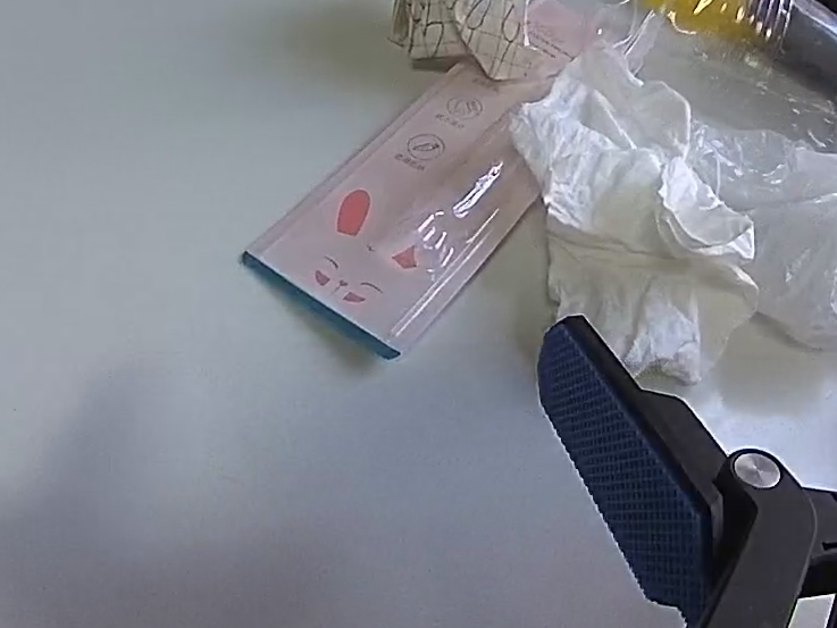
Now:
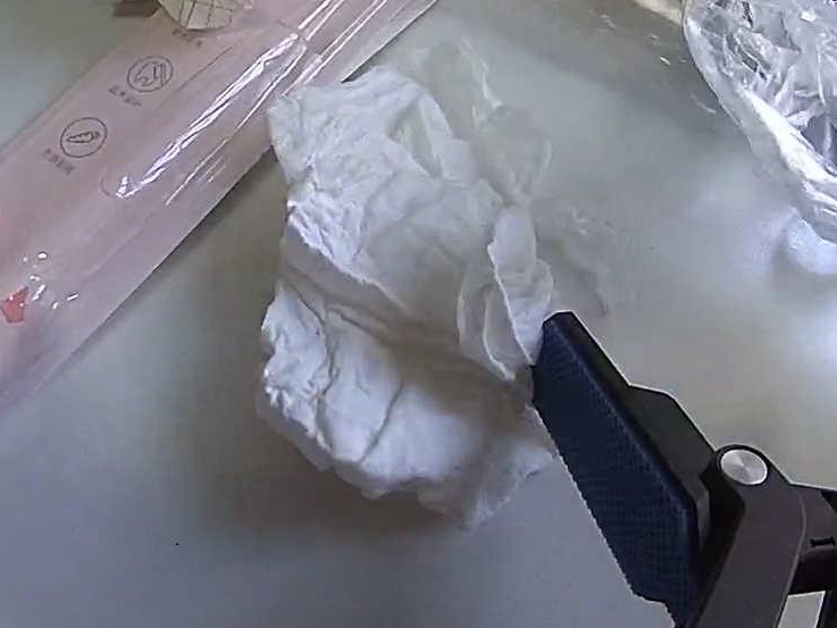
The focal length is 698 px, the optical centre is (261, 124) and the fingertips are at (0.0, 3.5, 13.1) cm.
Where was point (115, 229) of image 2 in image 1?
[484, 206]
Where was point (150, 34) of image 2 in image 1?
[452, 81]
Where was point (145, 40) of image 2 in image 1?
[450, 85]
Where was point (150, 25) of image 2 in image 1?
[450, 75]
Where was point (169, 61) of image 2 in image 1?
[477, 100]
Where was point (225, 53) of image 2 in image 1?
[523, 96]
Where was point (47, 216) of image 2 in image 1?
[415, 198]
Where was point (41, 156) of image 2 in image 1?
[393, 159]
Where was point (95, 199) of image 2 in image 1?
[449, 187]
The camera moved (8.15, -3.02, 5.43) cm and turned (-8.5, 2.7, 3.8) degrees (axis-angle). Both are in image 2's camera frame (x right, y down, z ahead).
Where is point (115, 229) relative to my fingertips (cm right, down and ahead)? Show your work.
Same point in image 1: (484, 206)
Lens distortion: small
Corrected for the turn = (484, 206) rotated by (8.5, -2.7, -3.8) degrees = (449, 88)
Disparity in x = 449 - 115 = 334 px
Pixels from centre = 449 - 261 = 188 px
Depth = (focal length × move right - pixels from centre × move ahead) / disparity = (698 × 8.15 - 188 × 5.43) / 334 = (5688.7 - 1020.84) / 334 = 4667.86 / 334 = 14.0 cm
Right of the camera = (x - centre x) × depth / focal length = (115 - 261) × 14.0 / 698 = -2.9 cm
Down from the camera = (y - centre y) × depth / focal length = (229 - 124) × 14.0 / 698 = 2.1 cm
From the fingertips = (right, down, depth) - fingertips = (-2.9, 2.1, 14.0) - (0.0, 3.5, 13.1) = (-2.9, -1.4, 0.9) cm
Would the fingertips close on that exact spot? maybe
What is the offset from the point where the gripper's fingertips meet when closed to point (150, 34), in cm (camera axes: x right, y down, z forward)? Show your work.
Same point in image 1: (452, 81)
Lens distortion: small
Corrected for the turn = (452, 81) rotated by (8.5, -2.7, -3.8) degrees = (414, -35)
Disparity in x = 414 - 150 = 264 px
Pixels from centre = 414 - 261 = 153 px
Depth = (focal length × move right - pixels from centre × move ahead) / disparity = (698 × 8.15 - 153 × 5.43) / 264 = (5688.7 - 830.79) / 264 = 4857.91 / 264 = 18.4 cm
Right of the camera = (x - centre x) × depth / focal length = (150 - 261) × 18.4 / 698 = -2.9 cm
Down from the camera = (y - centre y) × depth / focal length = (34 - 124) × 18.4 / 698 = -2.4 cm
From the fingertips = (right, down, depth) - fingertips = (-2.9, -2.4, 18.4) - (0.0, 3.5, 13.1) = (-2.9, -5.9, 5.3) cm
Would the fingertips close on that exact spot? no
